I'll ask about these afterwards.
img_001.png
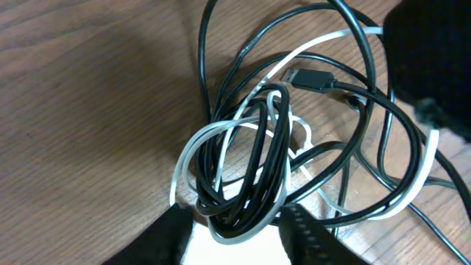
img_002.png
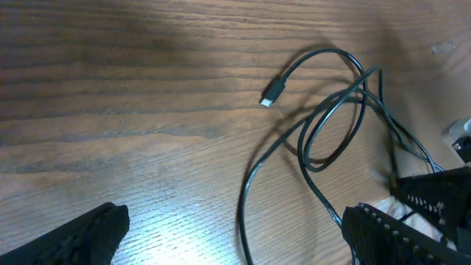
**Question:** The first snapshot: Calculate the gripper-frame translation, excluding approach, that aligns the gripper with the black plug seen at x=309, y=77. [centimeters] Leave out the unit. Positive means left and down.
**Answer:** (-5, -3)

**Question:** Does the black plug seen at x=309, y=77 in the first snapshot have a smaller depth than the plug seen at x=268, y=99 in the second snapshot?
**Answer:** Yes

